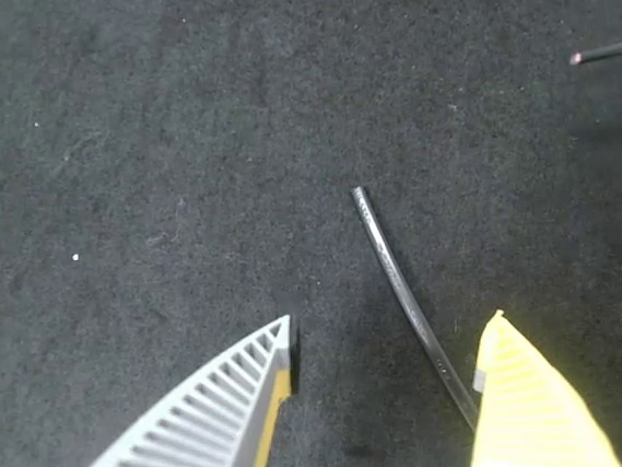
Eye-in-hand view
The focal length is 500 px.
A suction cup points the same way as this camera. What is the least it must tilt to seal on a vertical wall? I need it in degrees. 79
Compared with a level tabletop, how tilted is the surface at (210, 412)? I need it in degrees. 61
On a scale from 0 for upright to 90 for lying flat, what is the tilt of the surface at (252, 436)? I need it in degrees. 7
